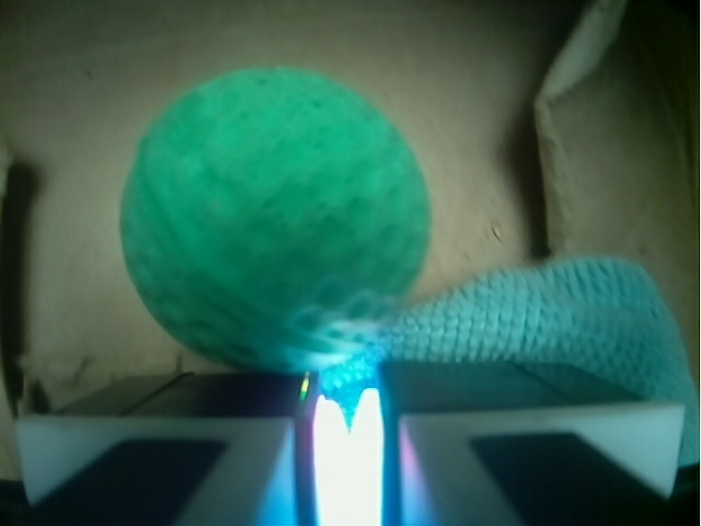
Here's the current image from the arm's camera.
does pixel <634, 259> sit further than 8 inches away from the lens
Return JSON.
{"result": false}
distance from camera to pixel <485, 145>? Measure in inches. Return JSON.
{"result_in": 3.1}
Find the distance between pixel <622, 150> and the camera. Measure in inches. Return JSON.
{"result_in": 3.3}
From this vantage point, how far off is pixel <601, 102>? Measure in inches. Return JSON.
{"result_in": 3.3}
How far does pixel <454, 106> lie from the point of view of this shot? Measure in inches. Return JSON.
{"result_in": 3.2}
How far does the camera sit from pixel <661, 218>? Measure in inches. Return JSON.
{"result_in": 3.3}
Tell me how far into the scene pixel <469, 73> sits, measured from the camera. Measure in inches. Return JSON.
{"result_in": 3.2}
